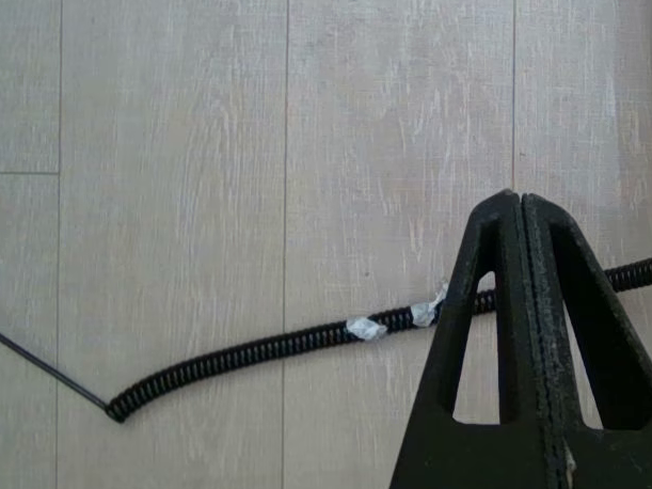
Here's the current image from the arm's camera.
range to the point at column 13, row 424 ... 0.688 m
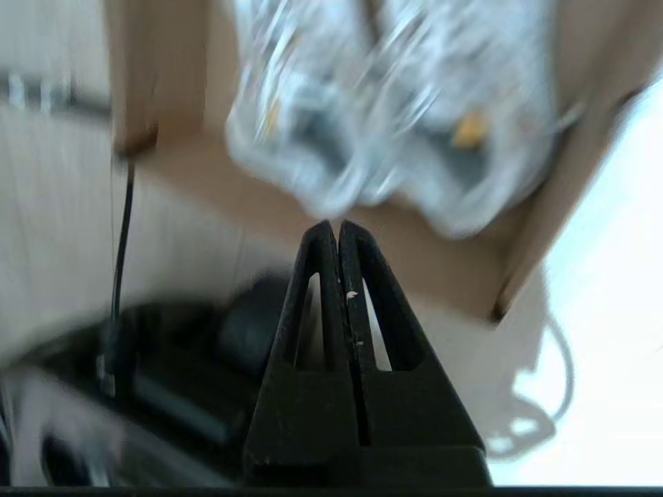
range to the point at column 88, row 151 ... 0.546 m
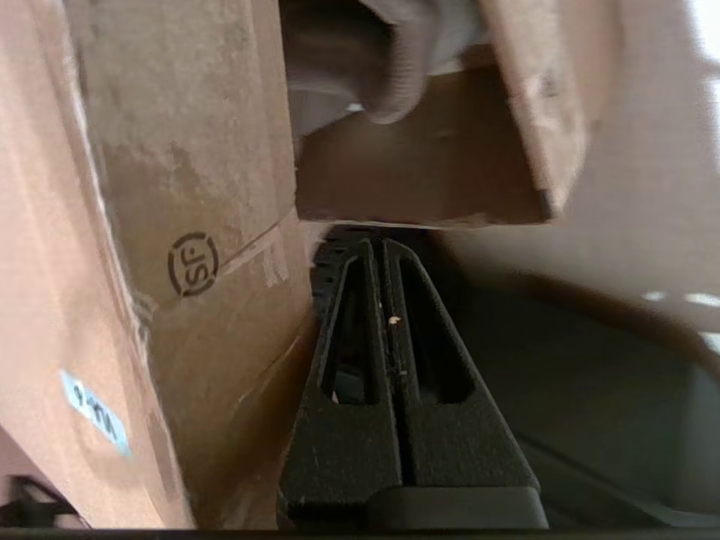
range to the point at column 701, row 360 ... 0.416 m
